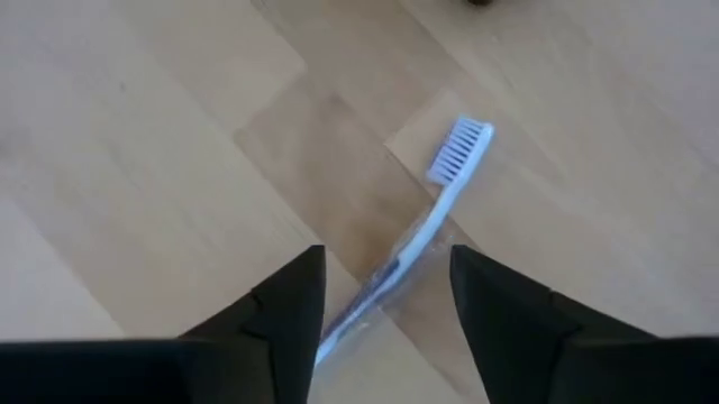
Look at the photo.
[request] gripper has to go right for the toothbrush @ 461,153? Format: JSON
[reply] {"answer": true}
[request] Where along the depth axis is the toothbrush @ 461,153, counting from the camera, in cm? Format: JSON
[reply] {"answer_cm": 14.9}
